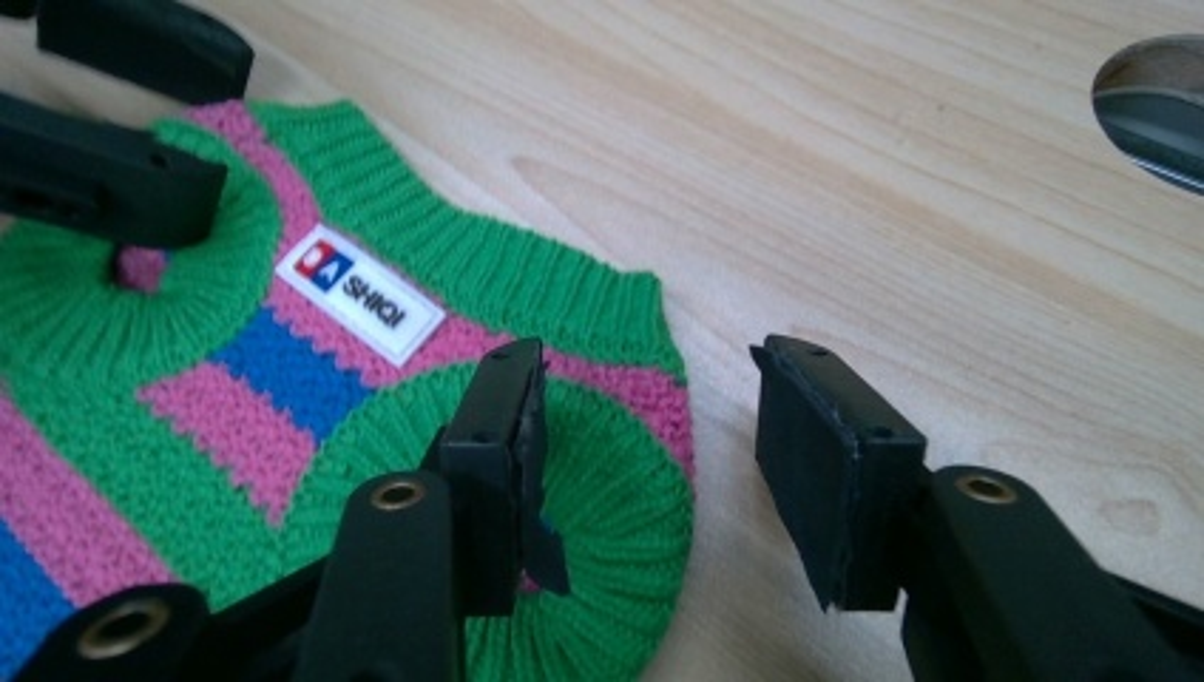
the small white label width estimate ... 1.4 centimetres
